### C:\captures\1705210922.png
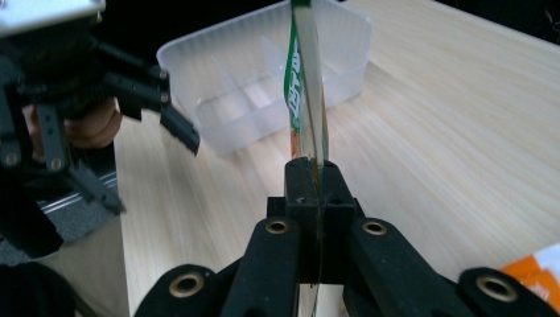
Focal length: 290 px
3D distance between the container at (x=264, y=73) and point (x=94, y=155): 102.3 centimetres.
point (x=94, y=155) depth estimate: 115.2 centimetres.
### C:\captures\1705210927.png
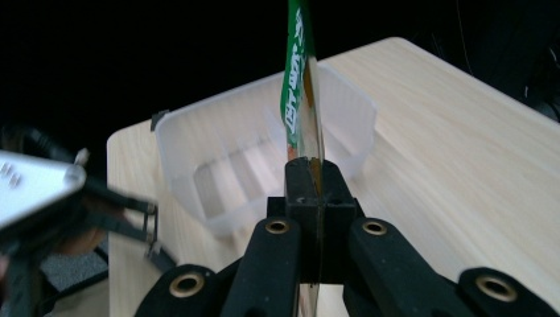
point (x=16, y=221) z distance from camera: 17.2 centimetres.
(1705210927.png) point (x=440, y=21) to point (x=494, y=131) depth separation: 92.8 centimetres.
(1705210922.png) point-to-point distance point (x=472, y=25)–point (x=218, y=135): 44.3 centimetres.
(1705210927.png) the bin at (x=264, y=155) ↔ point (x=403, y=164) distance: 18.8 centimetres.
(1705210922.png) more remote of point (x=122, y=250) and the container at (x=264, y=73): The container at (x=264, y=73).
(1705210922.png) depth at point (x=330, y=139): 33.8 centimetres.
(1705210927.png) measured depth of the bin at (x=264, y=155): 41.4 centimetres.
